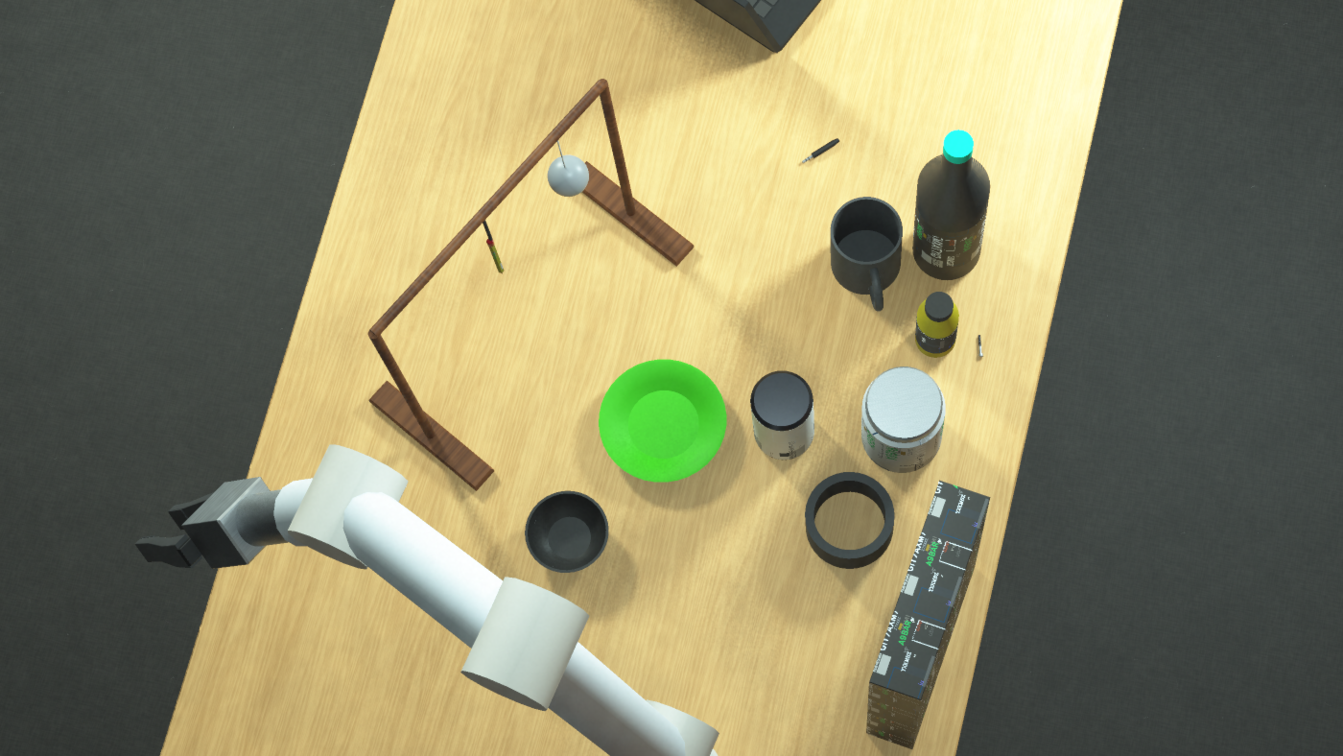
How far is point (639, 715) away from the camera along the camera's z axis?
2292 millimetres

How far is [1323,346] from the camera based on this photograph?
11.106ft

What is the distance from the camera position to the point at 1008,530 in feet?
10.952

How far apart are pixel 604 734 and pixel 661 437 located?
1.787 feet

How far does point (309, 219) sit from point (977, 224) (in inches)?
48.22

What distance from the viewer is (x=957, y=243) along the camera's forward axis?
2666 mm

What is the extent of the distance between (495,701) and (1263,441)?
1222 millimetres

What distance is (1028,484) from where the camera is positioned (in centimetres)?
335.5

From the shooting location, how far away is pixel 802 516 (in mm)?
2708

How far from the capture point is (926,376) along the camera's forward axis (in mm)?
2616

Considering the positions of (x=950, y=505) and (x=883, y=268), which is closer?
(x=950, y=505)

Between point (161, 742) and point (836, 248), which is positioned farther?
point (161, 742)

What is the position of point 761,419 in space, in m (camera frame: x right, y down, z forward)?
(0.094, 0.044, 2.618)

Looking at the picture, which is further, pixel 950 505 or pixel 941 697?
pixel 941 697

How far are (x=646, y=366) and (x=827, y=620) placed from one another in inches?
13.50

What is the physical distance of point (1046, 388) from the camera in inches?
133.59

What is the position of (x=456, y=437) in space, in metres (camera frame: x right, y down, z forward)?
(-0.236, 0.066, 2.750)
